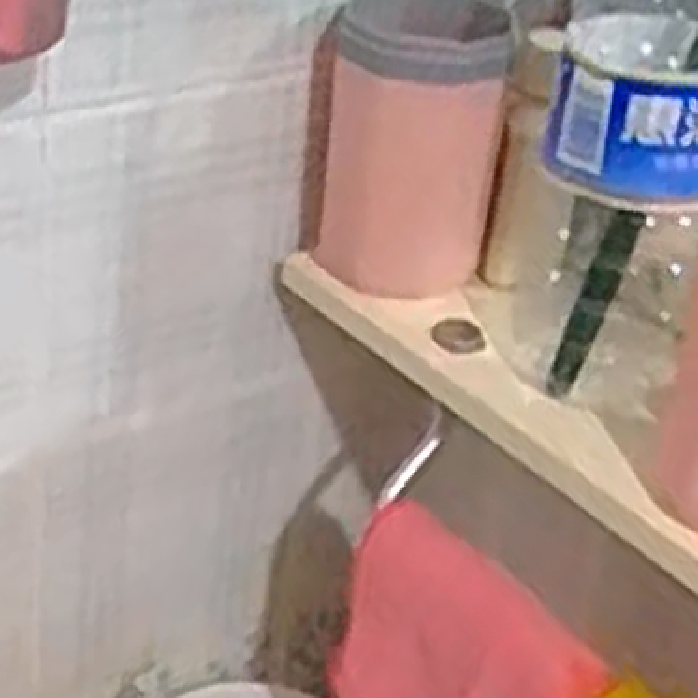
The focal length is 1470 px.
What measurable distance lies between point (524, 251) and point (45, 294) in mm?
187

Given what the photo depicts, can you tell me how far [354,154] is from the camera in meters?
0.542

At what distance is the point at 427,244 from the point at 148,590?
0.227 metres

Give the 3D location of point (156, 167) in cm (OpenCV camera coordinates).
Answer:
(-7.3, -6.9, 55.4)

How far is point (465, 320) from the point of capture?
1.890 ft

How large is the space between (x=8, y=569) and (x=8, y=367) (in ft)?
0.352

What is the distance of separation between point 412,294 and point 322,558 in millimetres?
204

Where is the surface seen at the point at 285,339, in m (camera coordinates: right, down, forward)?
(-0.029, -0.004, 0.652)

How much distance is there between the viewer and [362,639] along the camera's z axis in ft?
1.902

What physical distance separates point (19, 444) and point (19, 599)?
0.087m

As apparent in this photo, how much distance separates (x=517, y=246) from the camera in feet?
1.911

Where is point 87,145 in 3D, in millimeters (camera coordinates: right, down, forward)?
(-96, -75, 528)

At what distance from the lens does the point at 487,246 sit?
585 millimetres

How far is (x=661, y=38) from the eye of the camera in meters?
0.519

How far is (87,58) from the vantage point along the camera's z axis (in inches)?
20.08

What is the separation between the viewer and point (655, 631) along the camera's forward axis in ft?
2.130

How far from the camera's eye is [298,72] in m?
0.573
